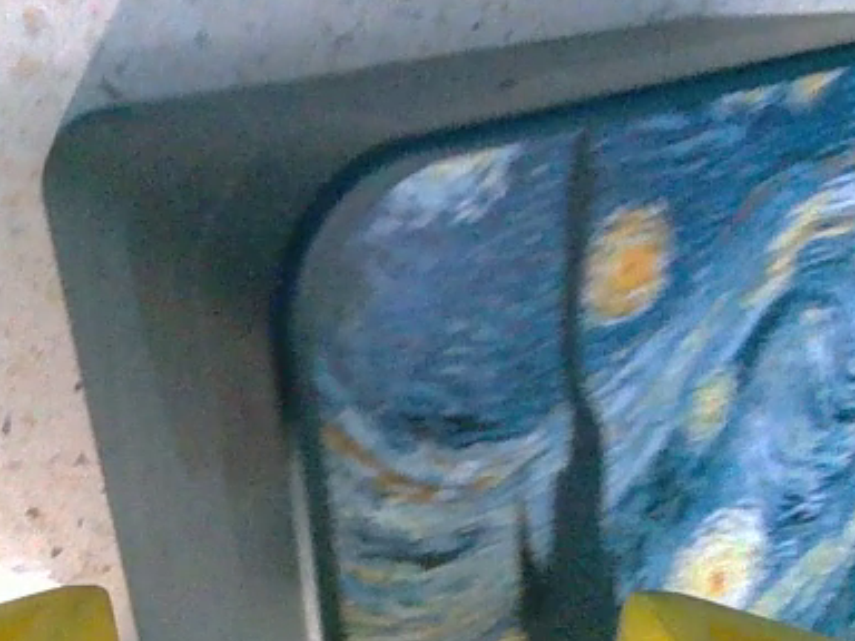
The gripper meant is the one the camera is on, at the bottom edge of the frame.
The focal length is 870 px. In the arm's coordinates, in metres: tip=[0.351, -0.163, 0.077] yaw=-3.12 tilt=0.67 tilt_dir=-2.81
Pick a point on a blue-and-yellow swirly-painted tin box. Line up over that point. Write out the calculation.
Blue-and-yellow swirly-painted tin box: pixel (475, 348)
Where the gripper would land: (365, 633)
Gap right in the image: about 0.004 m
Gap up in the image: about 0.034 m
Image right, in the arm's axes = (cos(yaw), sin(yaw)) = (cos(-3.12), sin(-3.12)) = (-1.000, -0.022)
Image up, in the arm's axes = (-sin(yaw), cos(yaw)) = (0.022, -1.000)
Move = gap right * image right + gap up * image up = 0.004 * (-1.000, -0.022) + 0.034 * (0.022, -1.000) = (-0.003, -0.034) m
Target = tip + move = (0.351, -0.163) + (-0.003, -0.034) = (0.348, -0.197) m
Distance to move = sqrt((-0.003)^2 + (-0.034)^2) = 0.034 m
Lined up already (within 0.02 m)? 0.034 >= 0.02, so no
